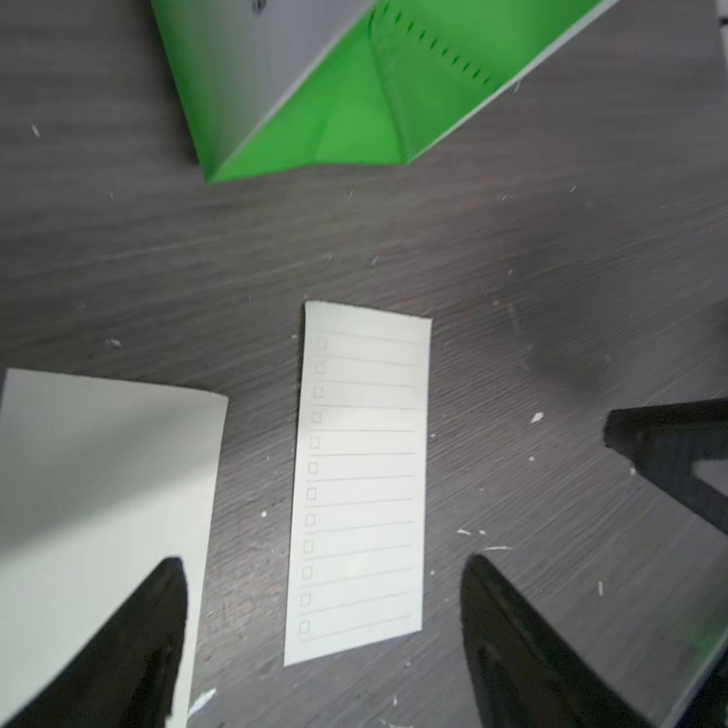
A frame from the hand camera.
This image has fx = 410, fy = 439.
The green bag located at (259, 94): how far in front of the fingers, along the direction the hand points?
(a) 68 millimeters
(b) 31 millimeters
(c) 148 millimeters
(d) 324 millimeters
(a)
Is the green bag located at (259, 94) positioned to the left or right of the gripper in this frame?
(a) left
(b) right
(a)
